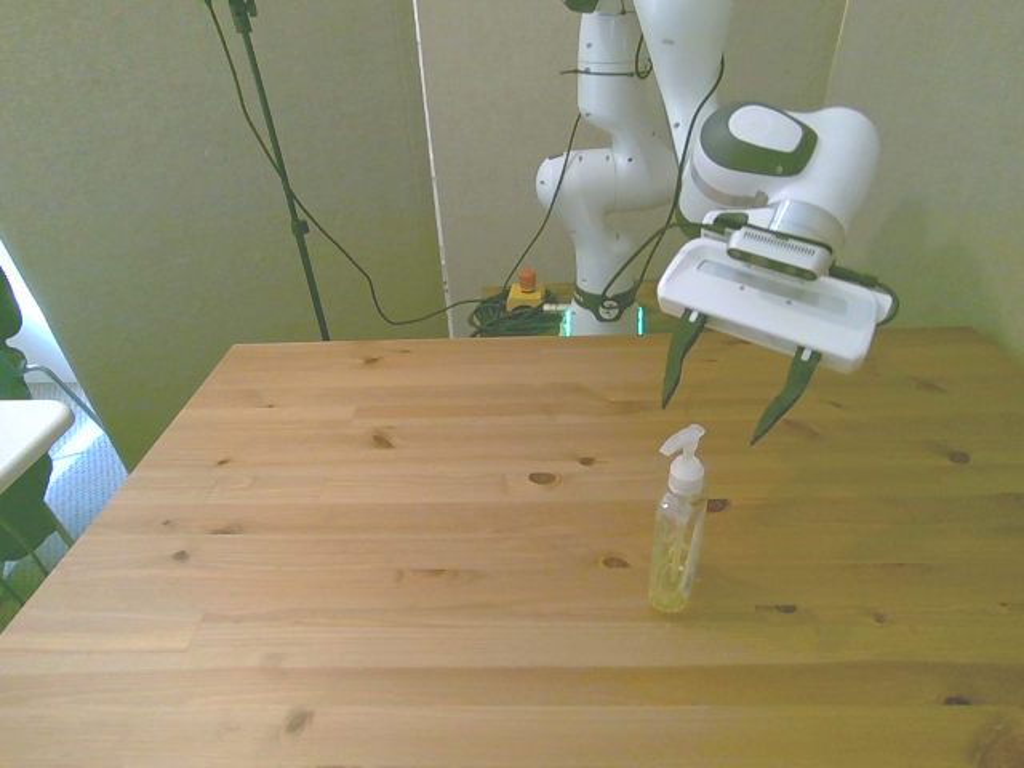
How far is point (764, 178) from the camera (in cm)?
60.2
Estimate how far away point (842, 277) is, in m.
0.589
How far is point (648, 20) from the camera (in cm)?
71.0
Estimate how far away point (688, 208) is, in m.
0.702
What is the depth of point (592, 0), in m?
0.824
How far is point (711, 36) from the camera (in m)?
0.706
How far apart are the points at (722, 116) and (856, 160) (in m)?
0.133
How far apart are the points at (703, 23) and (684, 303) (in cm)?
33.2
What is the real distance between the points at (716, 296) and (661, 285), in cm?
5.4
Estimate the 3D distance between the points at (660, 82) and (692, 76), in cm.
3.7
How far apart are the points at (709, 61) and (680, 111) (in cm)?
6.0
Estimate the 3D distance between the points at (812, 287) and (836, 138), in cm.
15.5
